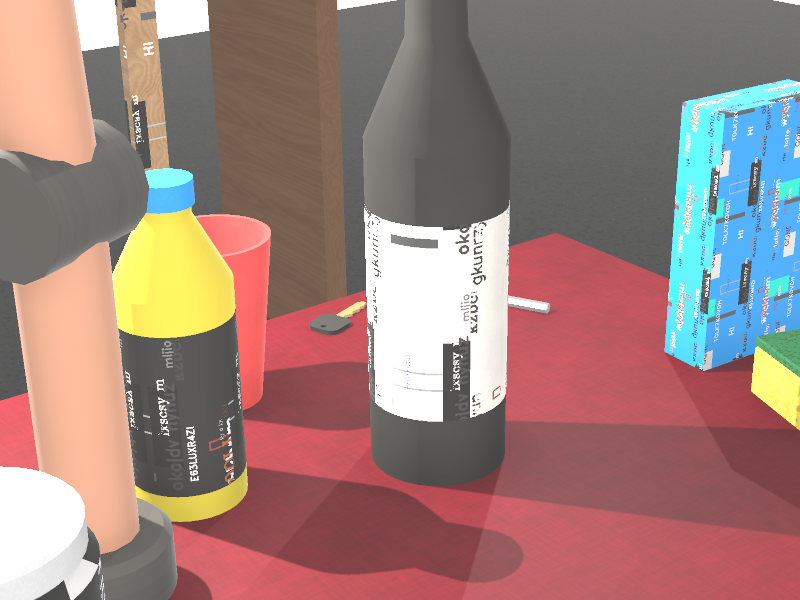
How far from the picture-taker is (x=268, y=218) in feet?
9.395

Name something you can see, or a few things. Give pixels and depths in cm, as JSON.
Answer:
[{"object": "key", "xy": [335, 321], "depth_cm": 92.0}]

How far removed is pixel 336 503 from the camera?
0.716 meters

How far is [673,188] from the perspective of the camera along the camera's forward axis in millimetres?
3746

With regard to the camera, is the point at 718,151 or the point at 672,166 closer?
the point at 718,151

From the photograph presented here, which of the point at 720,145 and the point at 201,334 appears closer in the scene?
the point at 201,334

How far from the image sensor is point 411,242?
675 millimetres

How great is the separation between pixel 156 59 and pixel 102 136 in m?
2.748

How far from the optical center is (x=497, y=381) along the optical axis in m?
0.723

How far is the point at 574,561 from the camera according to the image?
0.664 meters

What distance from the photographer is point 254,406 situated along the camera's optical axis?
2.679 feet

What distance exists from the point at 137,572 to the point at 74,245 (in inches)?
6.31

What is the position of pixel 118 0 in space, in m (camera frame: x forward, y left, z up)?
(3.139, 0.657, 0.699)

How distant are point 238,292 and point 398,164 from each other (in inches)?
6.16

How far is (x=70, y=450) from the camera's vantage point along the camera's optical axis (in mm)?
591

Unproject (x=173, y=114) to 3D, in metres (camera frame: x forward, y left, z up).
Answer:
(4.504, 0.758, 0.621)

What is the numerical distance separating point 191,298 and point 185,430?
2.82 inches

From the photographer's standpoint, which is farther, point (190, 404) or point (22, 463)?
point (22, 463)
